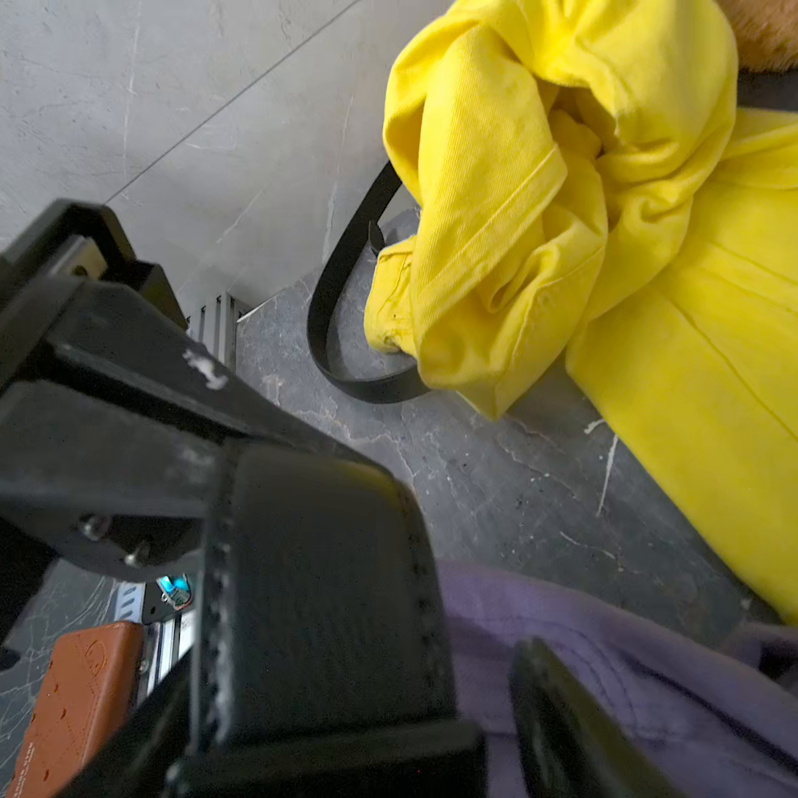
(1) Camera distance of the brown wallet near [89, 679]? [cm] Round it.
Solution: 37 cm
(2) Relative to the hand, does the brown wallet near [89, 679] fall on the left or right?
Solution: Left
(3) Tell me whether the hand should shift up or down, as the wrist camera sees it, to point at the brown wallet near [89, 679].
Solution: Down
